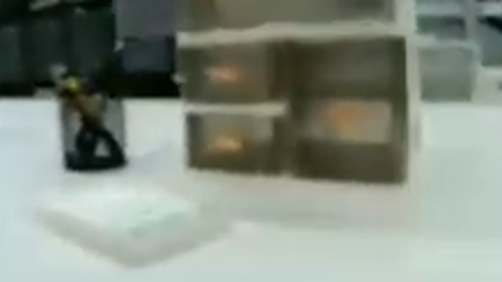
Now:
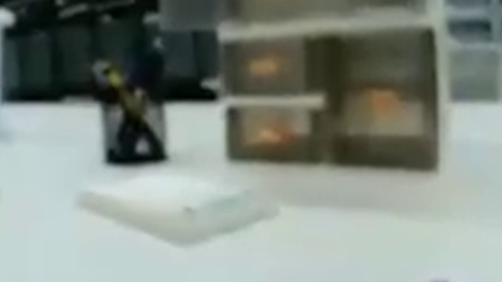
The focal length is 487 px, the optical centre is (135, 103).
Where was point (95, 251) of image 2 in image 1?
[41, 269]
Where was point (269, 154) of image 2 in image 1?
[229, 163]
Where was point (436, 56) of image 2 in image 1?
[406, 63]
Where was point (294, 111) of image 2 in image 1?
[255, 119]
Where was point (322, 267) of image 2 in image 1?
out of view
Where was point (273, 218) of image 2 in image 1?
[230, 235]
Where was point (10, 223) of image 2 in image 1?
out of view
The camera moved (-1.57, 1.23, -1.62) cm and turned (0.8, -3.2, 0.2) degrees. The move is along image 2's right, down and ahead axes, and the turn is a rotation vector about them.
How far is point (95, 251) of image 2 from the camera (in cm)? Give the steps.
Same point in image 1: (41, 269)
Lens distortion: too large to triangulate
Depth by eye ~ 30.6 cm
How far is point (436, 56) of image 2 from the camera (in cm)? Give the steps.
Same point in image 1: (406, 63)
Lens distortion: too large to triangulate
Depth by eye ~ 36.8 cm
